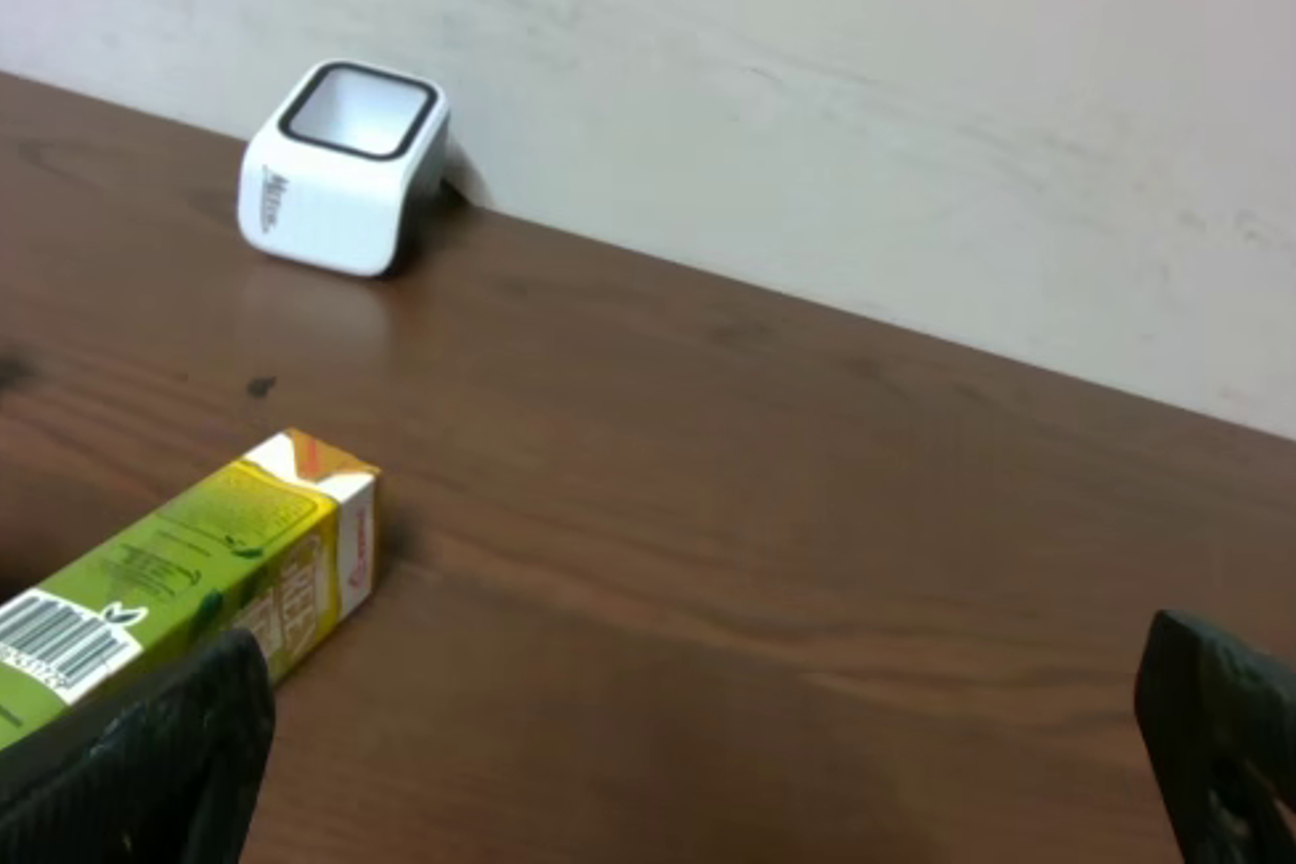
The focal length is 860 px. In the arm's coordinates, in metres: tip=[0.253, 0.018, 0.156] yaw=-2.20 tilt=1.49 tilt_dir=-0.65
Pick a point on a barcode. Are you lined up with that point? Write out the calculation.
Barcode: pixel (46, 637)
Where the gripper would land if it went straight down: below the picture
Error right in the picture: about -0.128 m
Error up in the picture: about 0.076 m
Picture right, in the arm's axes = (cos(yaw), sin(yaw)) = (cos(-2.20), sin(-2.20)) = (-0.589, -0.808)
Picture up, in the arm's axes = (-sin(yaw), cos(yaw)) = (0.808, -0.589)
Move = error right * picture right + error up * picture up = -0.128 * (-0.589, -0.808) + 0.076 * (0.808, -0.589) = (0.137, 0.059) m
Target = tip + move = (0.253, 0.018) + (0.137, 0.059) = (0.390, 0.077) m
Distance to move = sqrt(0.137^2 + 0.059^2) = 0.149 m
Lined up (within 0.02 m)? 0.149 >= 0.02, so no
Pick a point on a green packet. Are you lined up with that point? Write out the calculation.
Green packet: pixel (253, 557)
Where the gripper would land if it went straight down: below the picture
Error right in the picture: about -0.098 m
Error up in the picture: about 0.112 m
Picture right, in the arm's axes = (cos(yaw), sin(yaw)) = (cos(-2.20), sin(-2.20)) = (-0.589, -0.808)
Picture up, in the arm's axes = (-sin(yaw), cos(yaw)) = (0.808, -0.589)
Move = error right * picture right + error up * picture up = -0.098 * (-0.589, -0.808) + 0.112 * (0.808, -0.589) = (0.148, 0.013) m
Target = tip + move = (0.253, 0.018) + (0.148, 0.013) = (0.401, 0.031) m
Distance to move = sqrt(0.148^2 + 0.013^2) = 0.149 m
Lined up (within 0.02 m)? 0.149 >= 0.02, so no
